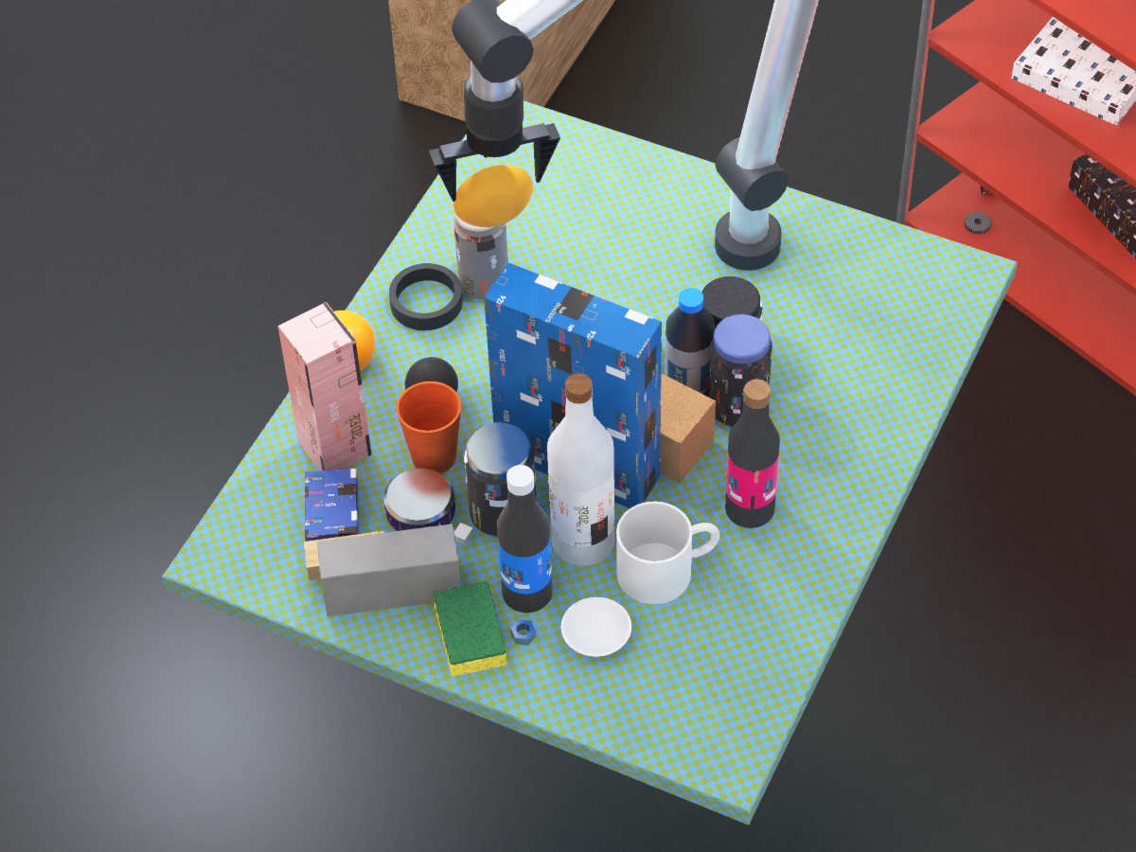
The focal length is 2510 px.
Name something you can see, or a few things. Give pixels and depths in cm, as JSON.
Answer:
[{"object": "bottle", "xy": [524, 545], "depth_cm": 284.3}, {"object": "jar", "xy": [479, 256], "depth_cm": 317.6}]

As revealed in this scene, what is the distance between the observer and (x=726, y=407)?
3081 mm

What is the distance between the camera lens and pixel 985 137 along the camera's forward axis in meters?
4.224

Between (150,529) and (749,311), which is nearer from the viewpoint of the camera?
(749,311)

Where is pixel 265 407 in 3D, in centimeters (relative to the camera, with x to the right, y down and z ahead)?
(-50.7, -3.1, 420.3)

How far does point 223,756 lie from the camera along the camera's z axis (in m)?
3.795

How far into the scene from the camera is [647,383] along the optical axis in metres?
2.876

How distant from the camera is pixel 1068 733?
12.428ft

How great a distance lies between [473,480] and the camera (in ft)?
9.655

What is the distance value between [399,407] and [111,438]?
1280 millimetres

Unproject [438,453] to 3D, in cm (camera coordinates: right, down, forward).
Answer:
(-15.7, 3.4, 303.8)

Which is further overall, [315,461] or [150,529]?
[150,529]

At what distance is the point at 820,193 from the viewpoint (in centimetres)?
447.2

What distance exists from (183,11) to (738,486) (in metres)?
2.233

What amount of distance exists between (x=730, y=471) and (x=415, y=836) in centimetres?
101.9

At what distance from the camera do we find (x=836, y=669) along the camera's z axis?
12.681 ft

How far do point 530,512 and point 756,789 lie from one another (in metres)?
0.400

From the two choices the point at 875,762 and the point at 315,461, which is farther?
the point at 875,762
